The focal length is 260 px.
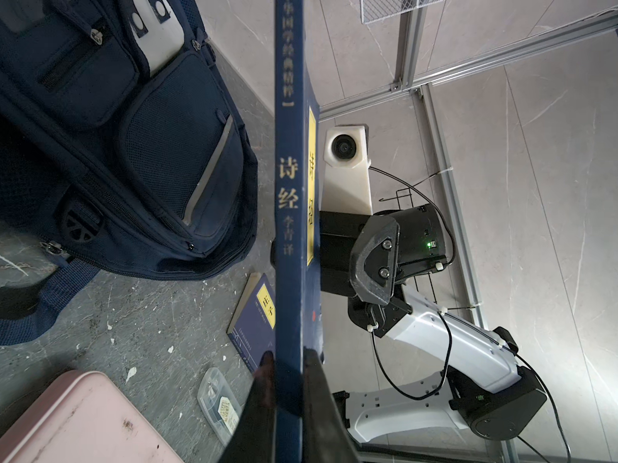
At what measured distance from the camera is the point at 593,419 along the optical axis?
69.9 cm

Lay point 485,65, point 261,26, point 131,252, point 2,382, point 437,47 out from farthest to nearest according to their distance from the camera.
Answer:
1. point 485,65
2. point 437,47
3. point 261,26
4. point 131,252
5. point 2,382

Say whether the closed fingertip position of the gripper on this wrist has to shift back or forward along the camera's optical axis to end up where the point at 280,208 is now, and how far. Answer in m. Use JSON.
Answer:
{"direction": "back", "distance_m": 0.025}

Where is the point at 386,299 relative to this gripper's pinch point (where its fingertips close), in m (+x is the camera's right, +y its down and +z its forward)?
(0.066, 0.001, 0.109)

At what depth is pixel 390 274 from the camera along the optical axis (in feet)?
0.68

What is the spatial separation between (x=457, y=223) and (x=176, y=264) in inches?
29.81

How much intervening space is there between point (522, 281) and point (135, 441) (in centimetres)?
89.3

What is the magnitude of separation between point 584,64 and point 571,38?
7.6cm

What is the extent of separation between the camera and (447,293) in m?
0.79

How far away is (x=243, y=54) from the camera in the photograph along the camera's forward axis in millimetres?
597

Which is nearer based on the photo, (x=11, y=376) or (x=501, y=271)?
(x=11, y=376)

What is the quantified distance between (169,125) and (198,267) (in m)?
0.16

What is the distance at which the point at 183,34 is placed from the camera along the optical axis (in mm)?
340

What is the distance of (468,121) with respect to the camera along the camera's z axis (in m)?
0.79

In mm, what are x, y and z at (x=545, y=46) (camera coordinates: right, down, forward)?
(656, -482, 748)

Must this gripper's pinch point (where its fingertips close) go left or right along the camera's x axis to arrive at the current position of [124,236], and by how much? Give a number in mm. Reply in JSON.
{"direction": "left", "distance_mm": 163}

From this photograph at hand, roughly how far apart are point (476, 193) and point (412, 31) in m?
0.45

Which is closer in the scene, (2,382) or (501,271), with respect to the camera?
(2,382)

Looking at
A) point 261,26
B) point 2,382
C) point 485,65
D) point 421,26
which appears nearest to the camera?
point 2,382

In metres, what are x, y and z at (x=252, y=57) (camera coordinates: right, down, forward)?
(-0.141, -0.400, 0.609)

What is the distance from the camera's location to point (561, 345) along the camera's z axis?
0.72 meters

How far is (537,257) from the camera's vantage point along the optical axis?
74.0 cm

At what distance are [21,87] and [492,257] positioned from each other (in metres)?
0.94

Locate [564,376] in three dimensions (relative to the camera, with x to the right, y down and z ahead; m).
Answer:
(0.639, 0.341, 0.716)

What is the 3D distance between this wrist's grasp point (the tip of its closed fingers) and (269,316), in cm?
45.8

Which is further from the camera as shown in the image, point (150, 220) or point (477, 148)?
point (477, 148)

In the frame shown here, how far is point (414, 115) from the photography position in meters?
0.84
